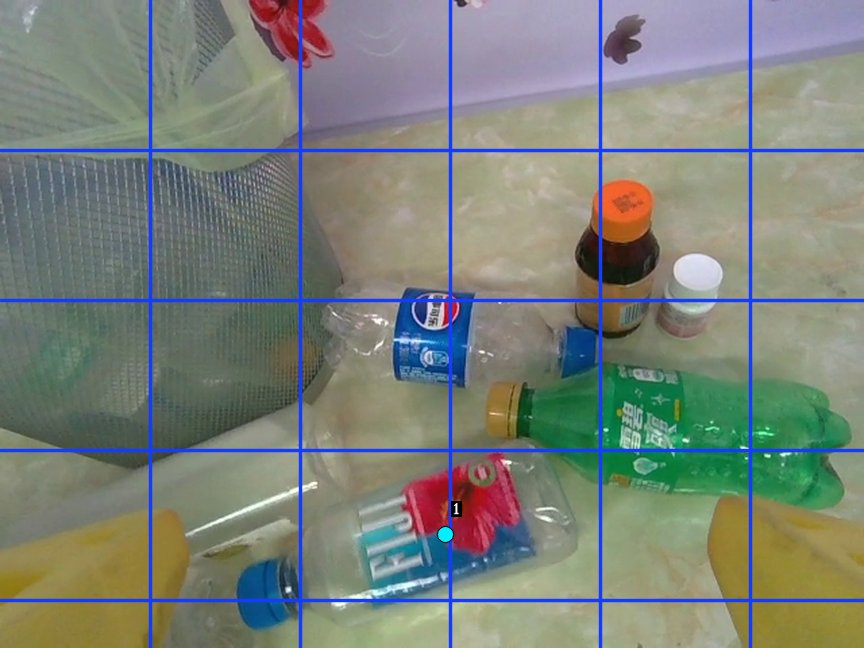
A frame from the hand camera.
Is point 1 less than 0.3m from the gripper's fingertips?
Yes
